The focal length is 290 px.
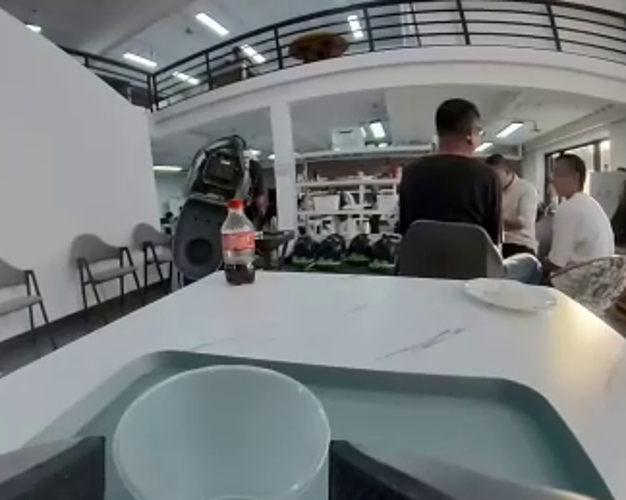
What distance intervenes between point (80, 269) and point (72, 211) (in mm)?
524

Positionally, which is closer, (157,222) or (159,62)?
(157,222)

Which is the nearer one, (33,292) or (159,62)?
(33,292)

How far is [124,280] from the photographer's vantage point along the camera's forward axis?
94.68 inches

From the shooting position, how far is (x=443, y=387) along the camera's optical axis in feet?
0.74

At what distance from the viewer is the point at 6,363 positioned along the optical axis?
1078 millimetres

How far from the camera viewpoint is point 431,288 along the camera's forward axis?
51.2 centimetres

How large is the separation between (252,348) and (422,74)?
163.11 inches

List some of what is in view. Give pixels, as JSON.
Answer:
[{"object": "tray", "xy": [472, 412]}, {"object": "cup", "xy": [221, 477]}]

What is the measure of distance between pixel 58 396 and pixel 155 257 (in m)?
2.70

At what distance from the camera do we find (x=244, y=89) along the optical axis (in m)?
3.96

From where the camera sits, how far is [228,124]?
4670 mm

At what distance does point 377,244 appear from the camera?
11.876ft

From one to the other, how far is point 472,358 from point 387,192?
3.99 m

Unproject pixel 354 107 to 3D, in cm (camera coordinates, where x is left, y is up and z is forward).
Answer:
(-67.2, 206.7, 433.3)

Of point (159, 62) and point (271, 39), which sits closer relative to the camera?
point (271, 39)

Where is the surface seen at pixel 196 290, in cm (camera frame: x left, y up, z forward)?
(21.0, -7.1, 49.9)

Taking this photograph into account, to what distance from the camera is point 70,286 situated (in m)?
1.82
